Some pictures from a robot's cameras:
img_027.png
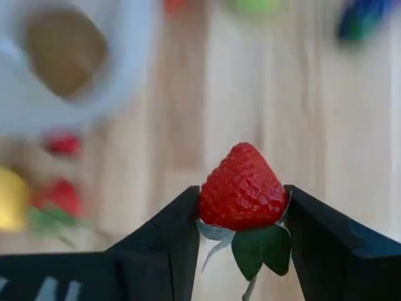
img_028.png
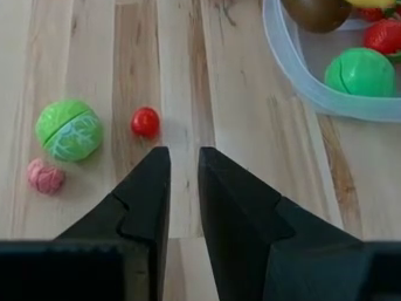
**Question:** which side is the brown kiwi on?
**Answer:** right

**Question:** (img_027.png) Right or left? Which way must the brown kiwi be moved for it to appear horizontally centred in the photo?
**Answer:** right

